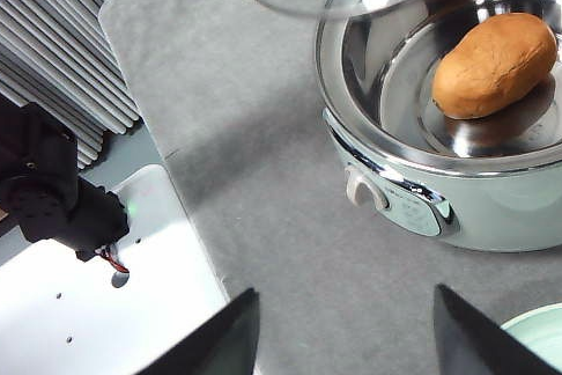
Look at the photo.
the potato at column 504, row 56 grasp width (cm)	6.0
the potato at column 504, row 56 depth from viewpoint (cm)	35.3
